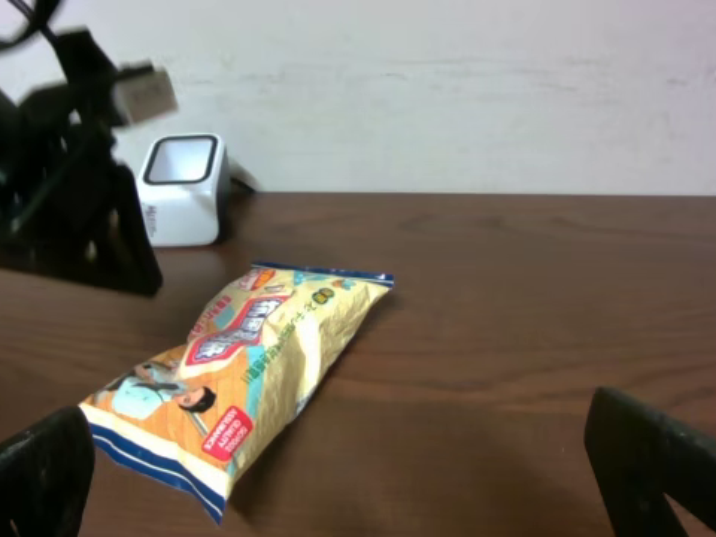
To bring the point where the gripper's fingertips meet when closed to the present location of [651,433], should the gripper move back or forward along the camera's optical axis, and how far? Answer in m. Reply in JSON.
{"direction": "back", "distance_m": 0.017}

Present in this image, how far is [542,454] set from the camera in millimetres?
280

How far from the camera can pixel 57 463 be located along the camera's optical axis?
0.076 meters

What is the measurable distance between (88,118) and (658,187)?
1.911ft

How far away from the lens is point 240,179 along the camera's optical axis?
1.982ft

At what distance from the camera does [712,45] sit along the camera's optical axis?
0.485 meters

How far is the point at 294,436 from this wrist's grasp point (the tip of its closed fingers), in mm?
212

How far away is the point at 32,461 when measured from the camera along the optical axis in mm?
70

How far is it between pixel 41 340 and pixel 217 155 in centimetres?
24.1

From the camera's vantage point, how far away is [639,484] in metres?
0.081

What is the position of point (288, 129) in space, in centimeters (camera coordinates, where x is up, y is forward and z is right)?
(16.4, 56.2, -8.2)

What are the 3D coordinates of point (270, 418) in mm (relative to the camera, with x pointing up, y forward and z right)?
(-82, 262, -48)

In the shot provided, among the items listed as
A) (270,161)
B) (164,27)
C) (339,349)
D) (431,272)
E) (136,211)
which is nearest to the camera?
(136,211)

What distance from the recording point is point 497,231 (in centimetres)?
50.9

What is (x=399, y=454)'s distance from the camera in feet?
0.924

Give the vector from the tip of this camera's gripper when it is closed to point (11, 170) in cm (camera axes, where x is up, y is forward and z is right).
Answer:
(7.5, 9.5, -13.7)

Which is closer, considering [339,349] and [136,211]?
[136,211]

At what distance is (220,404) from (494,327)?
0.217 m

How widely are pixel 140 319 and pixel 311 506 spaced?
0.228 metres

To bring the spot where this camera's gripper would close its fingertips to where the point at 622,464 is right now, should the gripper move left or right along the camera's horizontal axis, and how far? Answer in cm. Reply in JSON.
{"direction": "right", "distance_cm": 5.0}

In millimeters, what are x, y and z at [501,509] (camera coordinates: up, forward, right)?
(-124, 253, 74)

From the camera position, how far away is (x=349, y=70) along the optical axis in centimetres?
52.1

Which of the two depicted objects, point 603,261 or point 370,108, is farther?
point 370,108

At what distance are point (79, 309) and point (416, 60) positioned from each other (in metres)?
0.411

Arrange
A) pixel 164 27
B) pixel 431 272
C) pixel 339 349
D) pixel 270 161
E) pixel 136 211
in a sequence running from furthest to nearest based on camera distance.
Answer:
1. pixel 270 161
2. pixel 164 27
3. pixel 431 272
4. pixel 339 349
5. pixel 136 211

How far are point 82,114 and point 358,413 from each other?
22.9cm

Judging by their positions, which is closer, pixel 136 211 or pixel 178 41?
pixel 136 211
